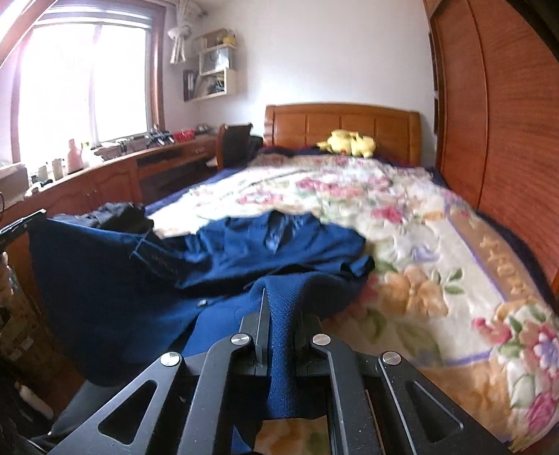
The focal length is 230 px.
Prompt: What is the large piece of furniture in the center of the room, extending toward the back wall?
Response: A bed

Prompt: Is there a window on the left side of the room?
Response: Yes, there is a bright window on the left side of the room.

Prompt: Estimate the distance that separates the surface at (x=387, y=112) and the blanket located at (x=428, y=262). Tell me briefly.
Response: Close to 1721 mm.

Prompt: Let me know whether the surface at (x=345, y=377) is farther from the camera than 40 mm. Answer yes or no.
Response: Yes.

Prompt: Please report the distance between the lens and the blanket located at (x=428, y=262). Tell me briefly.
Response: Depth: 468 mm.

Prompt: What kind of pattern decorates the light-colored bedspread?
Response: Floral

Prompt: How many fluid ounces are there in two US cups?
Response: 16 fluid ounces

